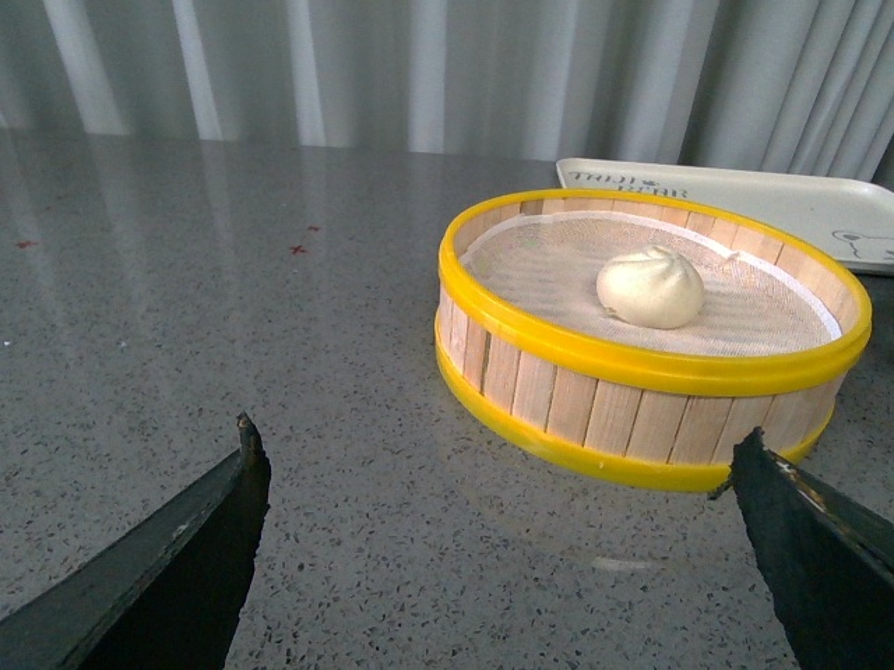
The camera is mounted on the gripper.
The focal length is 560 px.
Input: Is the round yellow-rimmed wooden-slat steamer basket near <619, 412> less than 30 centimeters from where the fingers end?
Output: Yes.
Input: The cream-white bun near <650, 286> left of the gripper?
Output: No.
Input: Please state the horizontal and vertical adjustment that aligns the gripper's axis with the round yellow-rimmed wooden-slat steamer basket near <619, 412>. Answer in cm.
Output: Right: 6.2 centimeters / down: 6.8 centimeters.
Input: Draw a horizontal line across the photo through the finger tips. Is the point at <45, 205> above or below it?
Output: Above.
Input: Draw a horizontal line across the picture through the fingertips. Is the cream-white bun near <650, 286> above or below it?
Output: Above.
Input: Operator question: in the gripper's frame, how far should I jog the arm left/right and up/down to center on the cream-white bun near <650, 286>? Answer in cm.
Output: Right: 9.9 centimeters / down: 5.2 centimeters.
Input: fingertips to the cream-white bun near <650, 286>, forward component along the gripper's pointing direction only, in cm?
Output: 19.2 centimeters.
